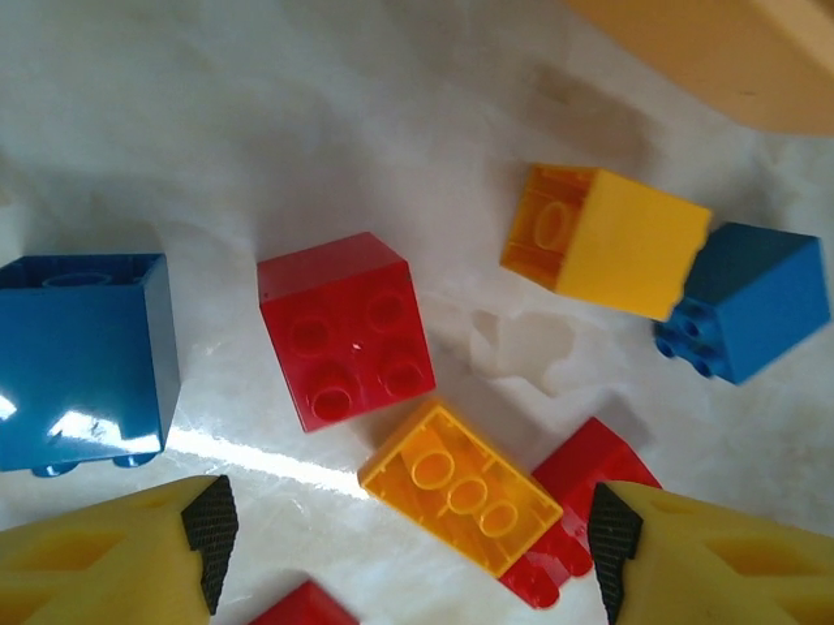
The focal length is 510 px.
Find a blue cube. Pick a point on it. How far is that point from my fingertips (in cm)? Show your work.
Where the fingertips would meet: pixel (412, 503), depth ≈ 9.4 cm
Blue cube: pixel (749, 300), depth ≈ 14.7 cm
Ahead = object depth - fingertip depth = 14.7 - 9.4 = 5.3 cm
Right of the fingertips ≈ 9.8 cm
Down from the fingertips ≈ -3.9 cm
Distance = √(ahead² + right² + down²) = √(5.3² + 9.8² + (-3.9)²) = 11.8 cm
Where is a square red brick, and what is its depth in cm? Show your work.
Pixel: (342, 330)
Opposite edges: (275, 350), (417, 303)
Span in the image = √((417 - 275)² + (350 - 303)²) = 150 px
Physical span ≈ 3.1 cm
Distance from the camera = focal length · physical span / span in the image = 510 · 3.1 / 150 = 10.5 cm
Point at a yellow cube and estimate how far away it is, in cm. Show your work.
Pixel: (626, 240)
Opposite edges: (516, 210), (689, 268)
Span in the image = √((689 - 516)² + (268 - 210)²) = 182 px
Physical span ≈ 4.9 cm
Distance from the camera = focal length · physical span / span in the image = 510 · 4.9 / 182 = 13.7 cm
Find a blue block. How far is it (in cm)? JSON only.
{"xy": [78, 358], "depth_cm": 10.0}
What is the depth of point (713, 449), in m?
0.211
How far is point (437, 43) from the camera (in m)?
0.131
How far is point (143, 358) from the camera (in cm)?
10.4
